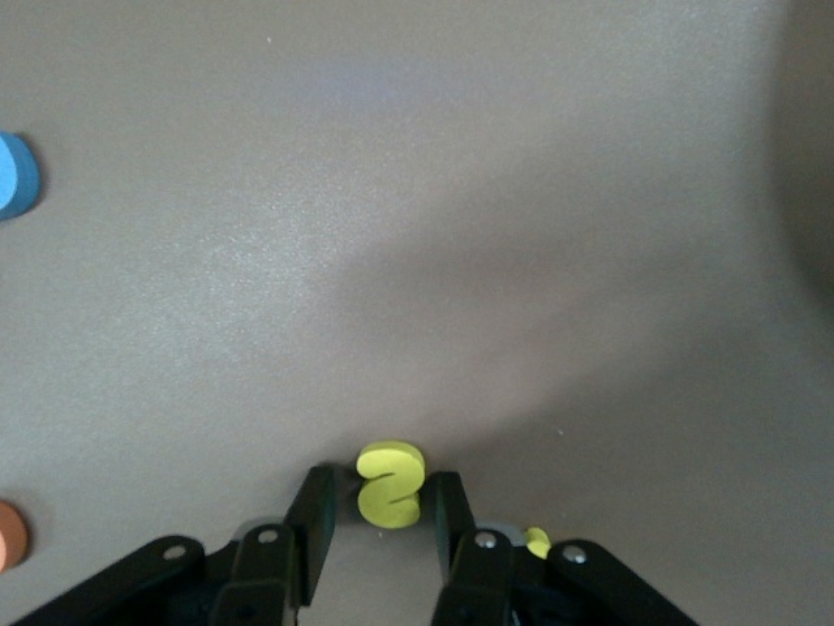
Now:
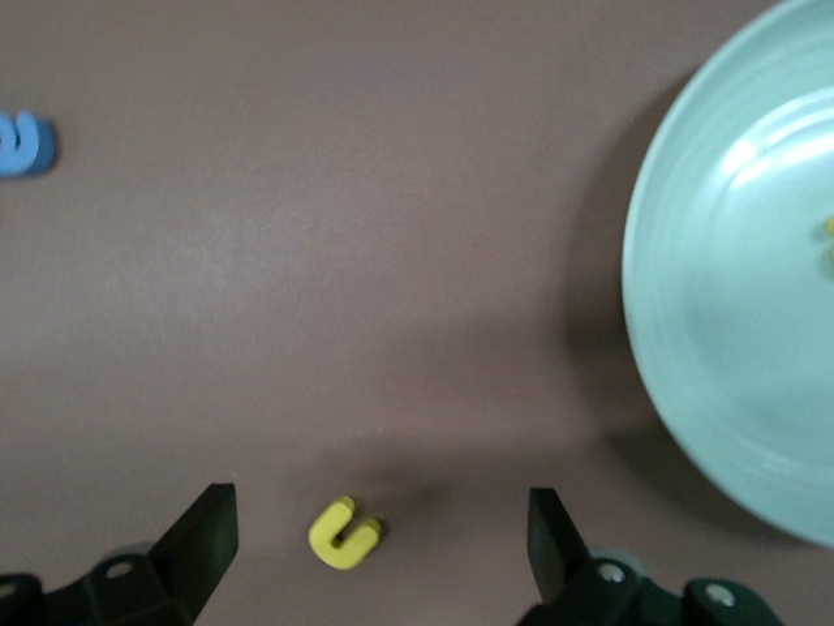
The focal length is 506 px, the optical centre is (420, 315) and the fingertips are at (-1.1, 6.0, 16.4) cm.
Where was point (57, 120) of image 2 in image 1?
[35, 132]
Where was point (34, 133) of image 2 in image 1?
[11, 163]
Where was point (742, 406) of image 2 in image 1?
out of view
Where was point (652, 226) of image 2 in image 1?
out of view
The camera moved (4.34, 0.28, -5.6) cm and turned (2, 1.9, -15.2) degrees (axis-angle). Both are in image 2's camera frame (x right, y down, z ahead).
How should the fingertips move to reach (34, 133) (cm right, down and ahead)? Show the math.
Match in image 1: (11, 163)
Lens distortion: small
Without the rotation = (11, 163) rotated by (-2, -1.9, 15.2) degrees = (42, 73)
Parallax in y = 73 - 133 = -60 px
Pixels from centre = 73 - 315 = -242 px
Depth = (focal length * move down - pixels from centre * move ahead) / parallax = (506 * 0.28 - (-242) * (-5.6)) / (-60) = (141.68 - 1355.2) / (-60) = -1213.52 / (-60) = 20.2 cm
Right of the camera ~ -15.6 cm
Down from the camera ~ -7.4 cm
Offset = (right, down, depth) - fingertips = (-15.6, -7.4, 20.2) - (-1.1, 6.0, 16.4) = (-14.5, -13.4, 3.8) cm
Between the fingers? no
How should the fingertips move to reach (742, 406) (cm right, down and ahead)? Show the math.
Match in image 1: out of view, so can't triangulate
Depth ~ 19.1 cm
Right of the camera ~ 12.3 cm
Down from the camera ~ 3.5 cm
Offset = (right, down, depth) - fingertips = (12.3, 3.5, 19.1) - (-1.1, 6.0, 16.4) = (13.4, -2.5, 2.7) cm
Between the fingers? no
